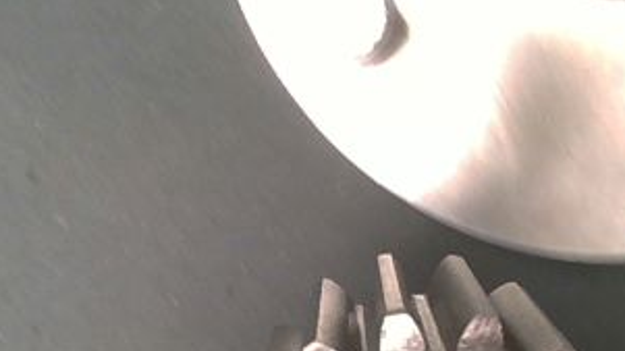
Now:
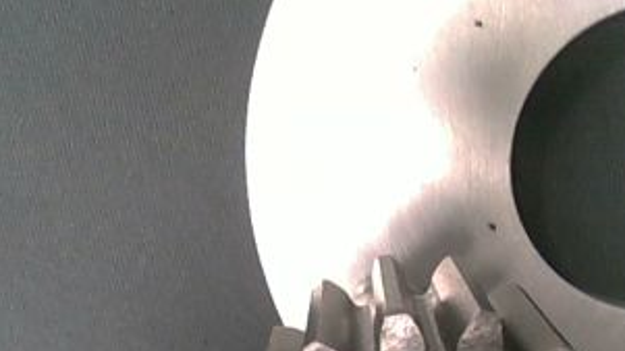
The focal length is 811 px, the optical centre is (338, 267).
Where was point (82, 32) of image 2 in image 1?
out of view
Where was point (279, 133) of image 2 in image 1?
out of view
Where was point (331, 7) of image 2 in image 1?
out of view
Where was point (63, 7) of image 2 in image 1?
out of view
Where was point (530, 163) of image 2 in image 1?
out of view
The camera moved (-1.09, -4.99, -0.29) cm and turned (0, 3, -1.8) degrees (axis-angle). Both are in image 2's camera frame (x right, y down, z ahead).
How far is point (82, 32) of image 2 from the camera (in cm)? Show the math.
Same point in image 1: out of view, so can't triangulate
Depth ≈ 13.9 cm
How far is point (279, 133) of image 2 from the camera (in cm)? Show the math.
Same point in image 1: out of view, so can't triangulate
Depth ≈ 13.2 cm
